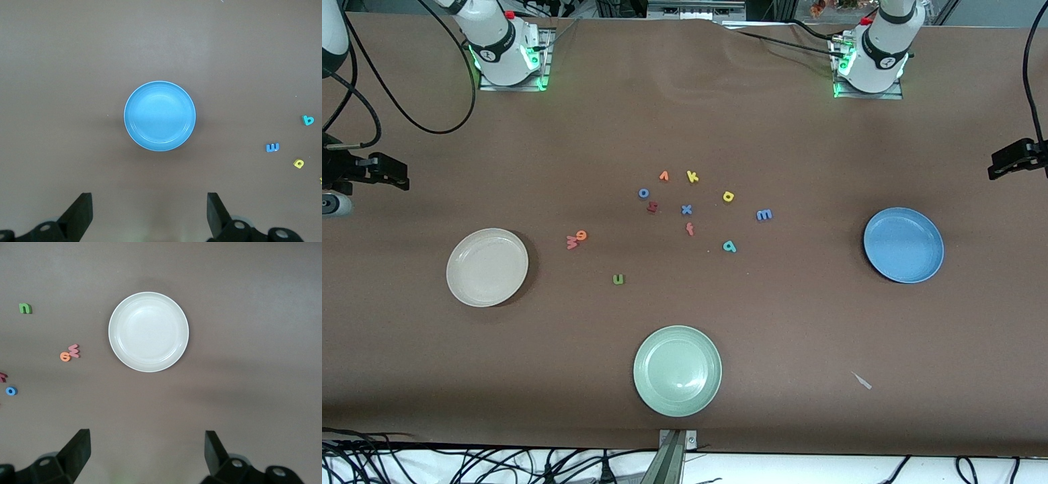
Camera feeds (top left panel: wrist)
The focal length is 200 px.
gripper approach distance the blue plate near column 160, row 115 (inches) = 16
